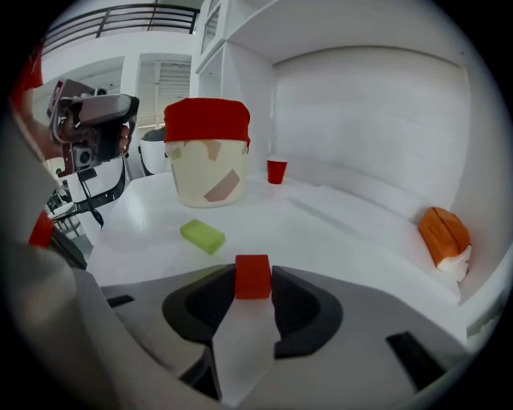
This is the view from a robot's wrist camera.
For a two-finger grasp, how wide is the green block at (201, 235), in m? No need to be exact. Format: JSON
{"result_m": 0.03}
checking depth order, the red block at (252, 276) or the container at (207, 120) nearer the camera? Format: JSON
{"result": "red block"}
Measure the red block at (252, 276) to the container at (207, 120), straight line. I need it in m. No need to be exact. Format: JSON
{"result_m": 0.22}
